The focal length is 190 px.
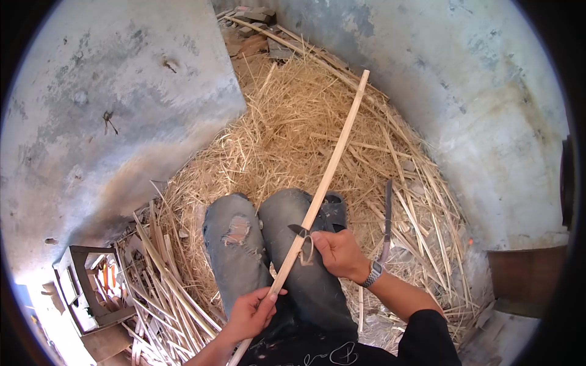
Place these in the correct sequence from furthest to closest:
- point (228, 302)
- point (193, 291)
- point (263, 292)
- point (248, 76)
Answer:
point (248, 76)
point (193, 291)
point (228, 302)
point (263, 292)

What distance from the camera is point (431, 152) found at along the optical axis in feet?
2.677

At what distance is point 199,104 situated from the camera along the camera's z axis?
0.614 metres

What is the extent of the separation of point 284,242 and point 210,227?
143 millimetres

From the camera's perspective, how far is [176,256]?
774 millimetres

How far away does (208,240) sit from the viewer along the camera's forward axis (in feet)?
1.105

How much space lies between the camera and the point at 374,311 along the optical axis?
692mm

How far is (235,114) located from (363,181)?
0.650 metres

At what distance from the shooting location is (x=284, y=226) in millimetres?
332

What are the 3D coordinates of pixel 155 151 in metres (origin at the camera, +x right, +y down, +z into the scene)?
(-0.538, -0.129, 0.629)

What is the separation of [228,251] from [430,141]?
1.063 meters

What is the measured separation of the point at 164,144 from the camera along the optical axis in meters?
0.639

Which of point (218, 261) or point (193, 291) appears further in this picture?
point (193, 291)

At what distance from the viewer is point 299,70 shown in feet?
2.833

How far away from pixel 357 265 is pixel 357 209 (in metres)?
0.509

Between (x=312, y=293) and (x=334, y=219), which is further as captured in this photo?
(x=334, y=219)

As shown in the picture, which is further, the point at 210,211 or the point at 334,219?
the point at 334,219

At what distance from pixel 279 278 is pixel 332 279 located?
12.2 centimetres

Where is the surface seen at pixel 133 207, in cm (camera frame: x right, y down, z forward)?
(-82.1, 13.0, 76.0)

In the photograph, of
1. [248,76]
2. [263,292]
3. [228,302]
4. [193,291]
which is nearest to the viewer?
[263,292]

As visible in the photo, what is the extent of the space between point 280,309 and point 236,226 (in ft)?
0.950

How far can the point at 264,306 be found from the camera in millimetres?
282

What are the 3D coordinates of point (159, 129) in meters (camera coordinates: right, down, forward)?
(-0.473, -0.199, 0.563)
